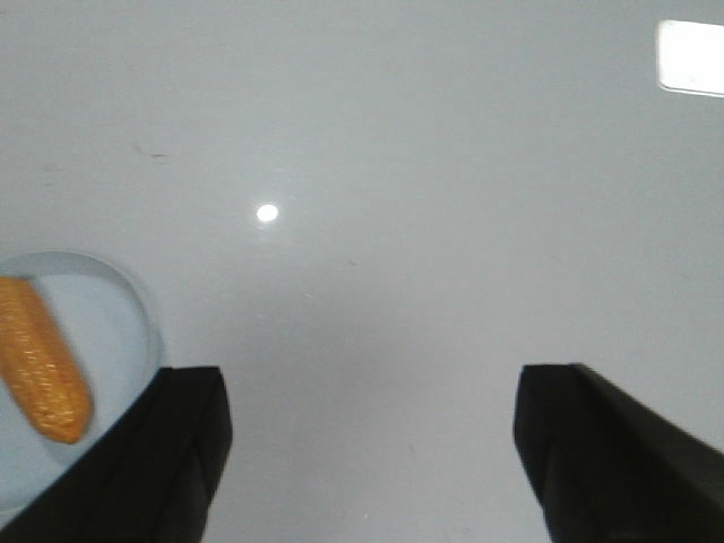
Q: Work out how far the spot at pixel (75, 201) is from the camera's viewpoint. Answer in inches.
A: It's 18.1 in away.
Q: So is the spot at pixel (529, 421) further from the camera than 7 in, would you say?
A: no
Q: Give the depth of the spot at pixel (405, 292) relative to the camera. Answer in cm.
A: 42.7 cm.
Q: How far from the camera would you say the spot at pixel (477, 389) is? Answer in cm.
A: Roughly 39.6 cm from the viewpoint.
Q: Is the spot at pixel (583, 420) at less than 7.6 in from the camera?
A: yes
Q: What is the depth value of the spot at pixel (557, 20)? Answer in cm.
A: Estimated at 54.3 cm.
